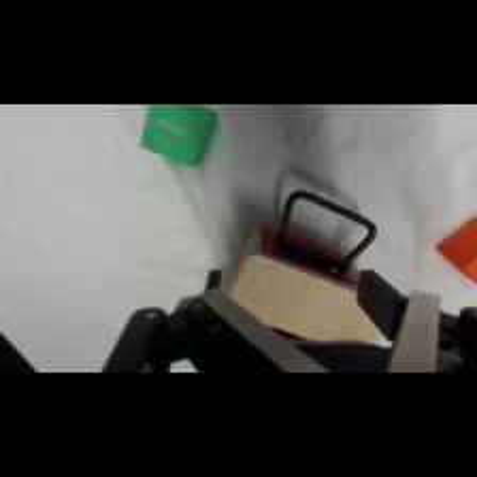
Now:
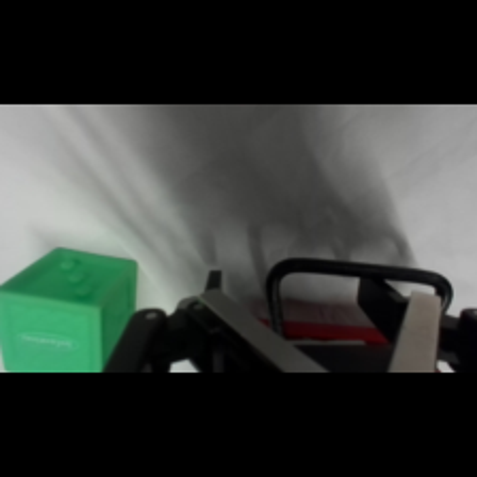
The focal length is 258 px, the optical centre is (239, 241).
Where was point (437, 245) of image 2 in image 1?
[394, 135]
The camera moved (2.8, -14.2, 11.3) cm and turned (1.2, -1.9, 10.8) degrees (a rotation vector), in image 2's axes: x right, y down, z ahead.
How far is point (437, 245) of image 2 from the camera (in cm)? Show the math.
In image 1: (394, 135)
Lens distortion: small
Corrected for the turn = (394, 135) rotated by (-1.2, 1.9, -10.8) degrees = (382, 111)
Disparity in y = 111 - 245 = -134 px
Pixels from centre = 111 - 241 = -130 px
Depth = (focal length × move down - pixels from centre × move ahead) / disparity = (258 × (-14.2) - (-130) × 11.3) / (-134) = (-3663.6 - (-1469)) / (-134) = -2194.6 / (-134) = 16.4 cm
